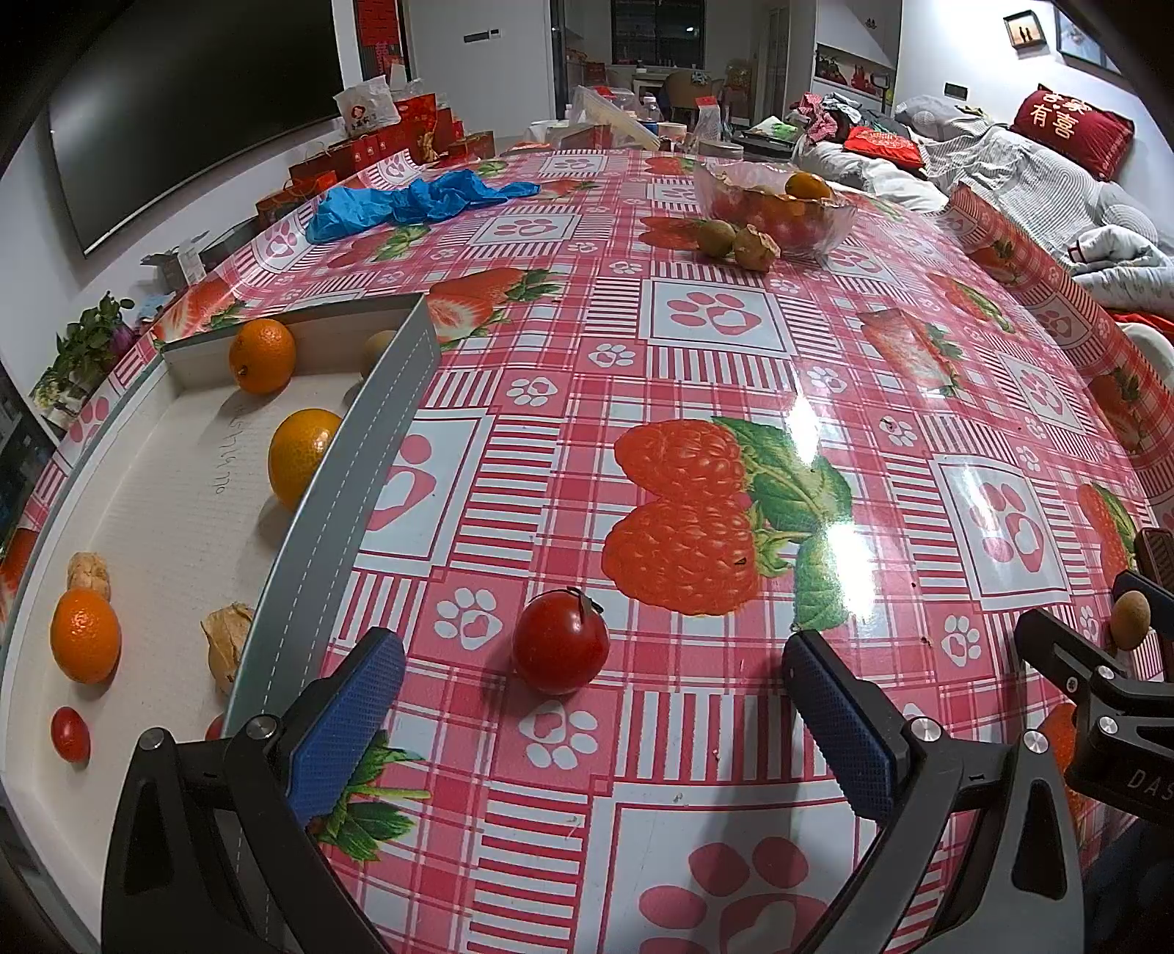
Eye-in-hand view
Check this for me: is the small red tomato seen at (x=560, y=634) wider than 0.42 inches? Yes.
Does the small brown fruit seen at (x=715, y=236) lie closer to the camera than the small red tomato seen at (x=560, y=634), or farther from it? Farther.
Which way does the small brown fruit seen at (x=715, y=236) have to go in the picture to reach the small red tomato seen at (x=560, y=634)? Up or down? Down.
